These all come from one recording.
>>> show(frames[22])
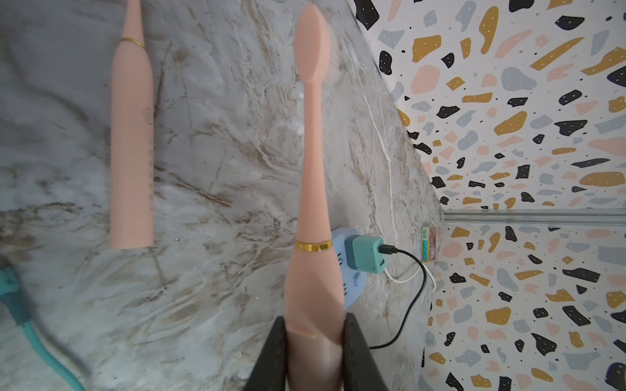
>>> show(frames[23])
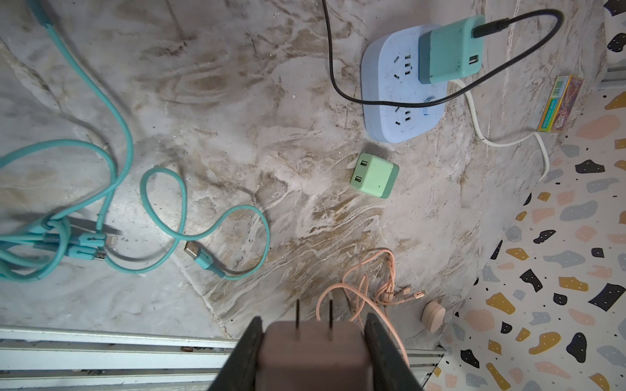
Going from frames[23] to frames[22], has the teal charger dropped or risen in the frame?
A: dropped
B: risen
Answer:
A
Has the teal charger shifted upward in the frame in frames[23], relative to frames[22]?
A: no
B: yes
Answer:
B
